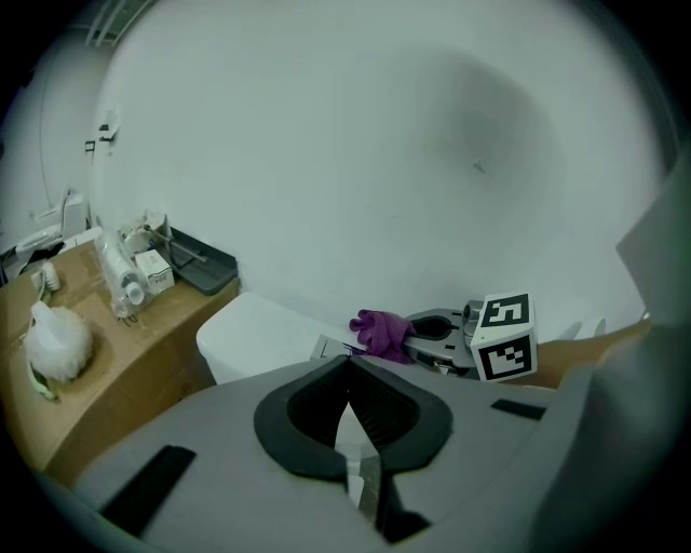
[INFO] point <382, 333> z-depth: 8.1 in.
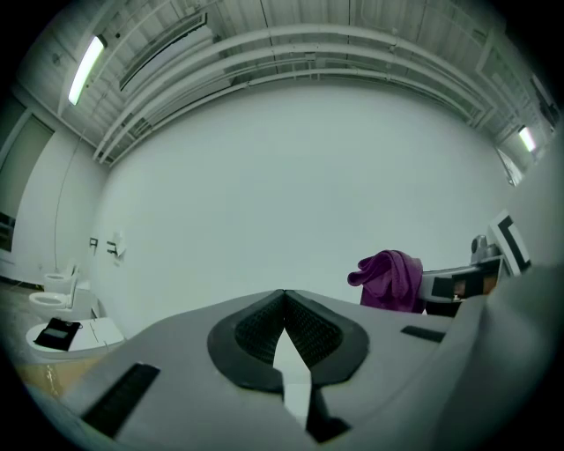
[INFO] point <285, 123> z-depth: 29.5 in.
